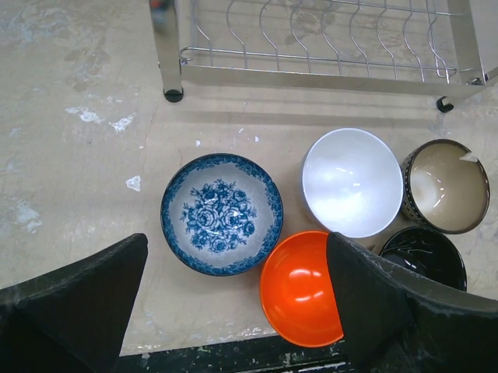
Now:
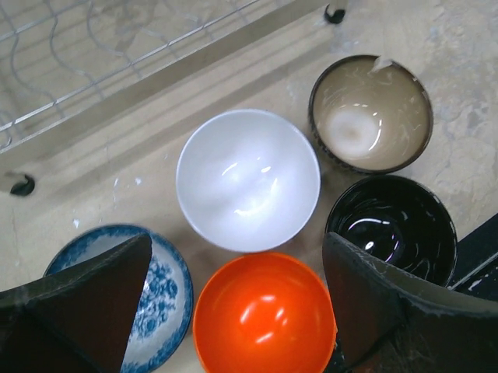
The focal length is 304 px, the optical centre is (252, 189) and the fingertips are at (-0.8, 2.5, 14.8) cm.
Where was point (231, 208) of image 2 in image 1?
[318, 196]
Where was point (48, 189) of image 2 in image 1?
[190, 106]
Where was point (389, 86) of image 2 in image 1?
[463, 176]
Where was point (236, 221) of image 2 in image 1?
[318, 207]
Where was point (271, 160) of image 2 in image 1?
[363, 179]
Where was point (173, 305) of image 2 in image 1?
[245, 241]
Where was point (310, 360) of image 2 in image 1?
[330, 330]
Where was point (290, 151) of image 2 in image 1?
[384, 180]
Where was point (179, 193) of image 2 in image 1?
[304, 167]
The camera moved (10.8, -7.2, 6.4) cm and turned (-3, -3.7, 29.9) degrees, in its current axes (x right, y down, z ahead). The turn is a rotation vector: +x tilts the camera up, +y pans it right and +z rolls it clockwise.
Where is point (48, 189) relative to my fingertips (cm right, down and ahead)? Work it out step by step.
In image 1: (190, 106)
Lens distortion: small
With the camera's turn undone = (190, 106) rotated by (3, 3.7, -29.9) degrees = (172, 128)
Disparity in x = 172 - 48 = 124 px
Pixels from centre = 172 - 252 = -80 px
Depth = (focal length · move right - pixels from centre · move ahead) / disparity = (304 · 10.8 - (-80) · 6.4) / 124 = (3283.2 - (-512)) / 124 = 3795.2 / 124 = 30.6 cm
Right of the camera ≈ -20.9 cm
Down from the camera ≈ 0.0 cm
From the fingertips = (right, down, depth) - fingertips = (-20.9, 0.0, 30.6) - (-0.8, 2.5, 14.8) = (-20.1, -2.5, 15.8) cm
Between the fingers? no
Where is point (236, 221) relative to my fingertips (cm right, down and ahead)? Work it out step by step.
In image 1: (318, 207)
Lens distortion: small
With the camera's turn undone = (318, 207) rotated by (3, 3.7, -29.9) degrees = (334, 151)
Disparity in x = 334 - 236 = 98 px
Pixels from centre = 334 - 252 = 82 px
Depth = (focal length · move right - pixels from centre · move ahead) / disparity = (304 · 10.8 - 82 · 6.4) / 98 = (3283.2 - 524.8) / 98 = 2758.4 / 98 = 28.1 cm
Right of the camera = (x - centre x) · depth / focal length = (236 - 252) · 28.1 / 304 = -1.5 cm
Down from the camera = (y - centre y) · depth / focal length = (221 - 189) · 28.1 / 304 = 3.0 cm
From the fingertips = (right, down, depth) - fingertips = (-1.5, 3.0, 28.1) - (-0.8, 2.5, 14.8) = (-0.7, 0.5, 13.3) cm
Between the fingers? no
